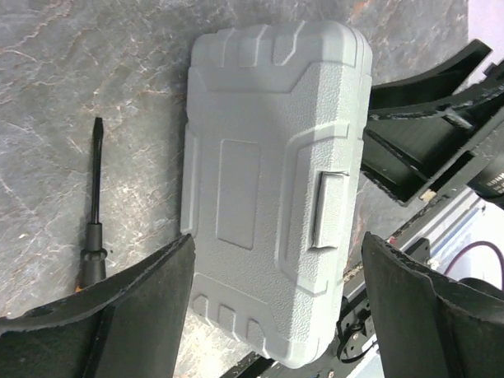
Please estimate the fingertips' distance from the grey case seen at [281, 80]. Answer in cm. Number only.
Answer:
9.5
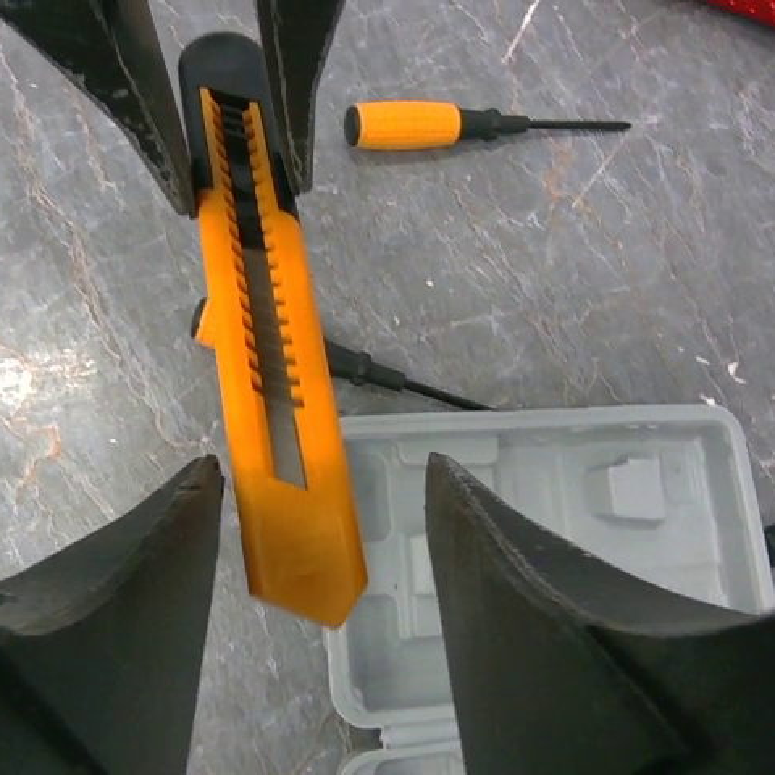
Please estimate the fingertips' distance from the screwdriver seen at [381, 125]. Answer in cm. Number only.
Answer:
22.9
